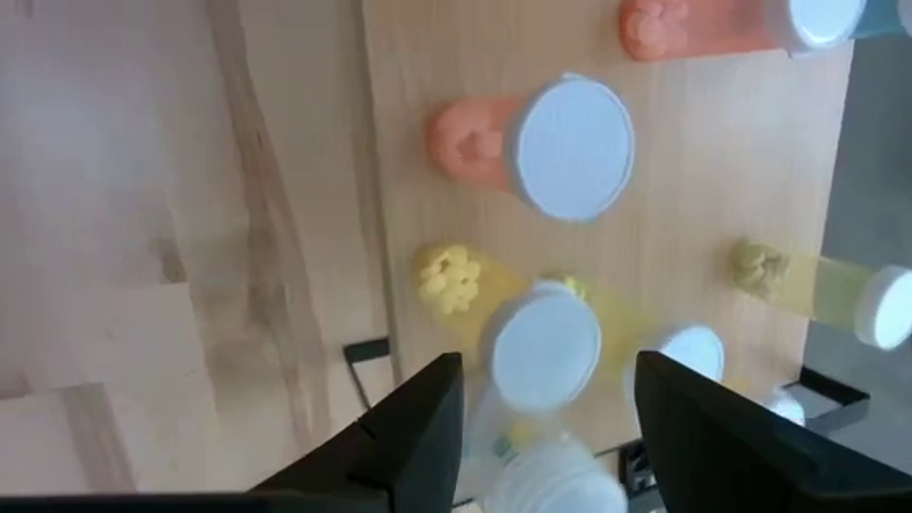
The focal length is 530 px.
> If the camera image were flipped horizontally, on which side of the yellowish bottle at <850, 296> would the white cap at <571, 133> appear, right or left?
right
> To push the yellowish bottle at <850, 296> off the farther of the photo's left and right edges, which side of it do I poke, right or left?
right
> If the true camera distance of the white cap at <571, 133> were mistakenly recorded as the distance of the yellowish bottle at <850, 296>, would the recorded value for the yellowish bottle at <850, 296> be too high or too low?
too low
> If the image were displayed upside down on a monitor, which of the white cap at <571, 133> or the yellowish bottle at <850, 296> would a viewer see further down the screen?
the white cap
